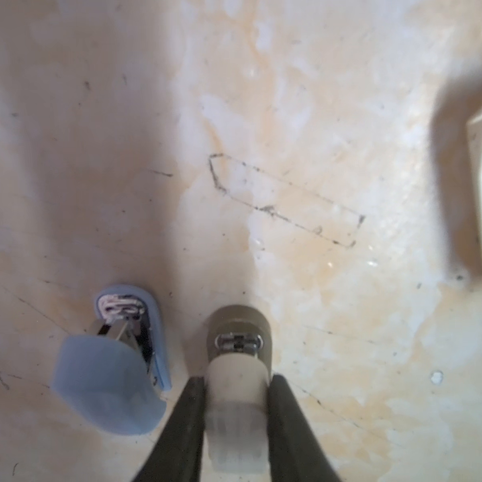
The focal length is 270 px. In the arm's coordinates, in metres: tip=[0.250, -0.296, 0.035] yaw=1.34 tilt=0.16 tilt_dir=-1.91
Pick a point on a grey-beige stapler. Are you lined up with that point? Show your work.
Grey-beige stapler: pixel (236, 333)
Where the gripper would land: (234, 394)
Offset right in the image ≈ -0.002 m
Offset up in the image ≈ 0.007 m
Image right, in the arm's axes = (cos(yaw), sin(yaw)) = (cos(1.34), sin(1.34)) = (0.229, 0.973)
Image up, in the arm's axes = (-sin(yaw), cos(yaw)) = (-0.973, 0.229)
Move = offset right · image right + offset up · image up = -0.002 · (0.229, 0.973) + 0.007 · (-0.973, 0.229) = (-0.007, 0.000) m
Target = tip + move = (0.250, -0.296) + (-0.007, 0.000) = (0.243, -0.296) m
Length of the move = √((-0.007)² + 0.000²) = 0.007 m
Lined up (within 0.02 m)? 0.007 < 0.02, so yes
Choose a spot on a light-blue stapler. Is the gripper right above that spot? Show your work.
Light-blue stapler: pixel (103, 376)
Where the gripper would land: (234, 394)
Offset right in the image ≈ -0.042 m
Offset up in the image ≈ 0.010 m
Image right, in the arm's axes = (cos(yaw), sin(yaw)) = (cos(1.34), sin(1.34)) = (0.229, 0.973)
Image up, in the arm's axes = (-sin(yaw), cos(yaw)) = (-0.973, 0.229)
Move = offset right · image right + offset up · image up = -0.042 · (0.229, 0.973) + 0.010 · (-0.973, 0.229) = (-0.019, -0.039) m
Target = tip + move = (0.250, -0.296) + (-0.019, -0.039) = (0.231, -0.335) m
Length of the move = √((-0.019)² + (-0.039)²) = 0.043 m
Lined up (within 0.02 m)? 0.043 ≥ 0.02, so no
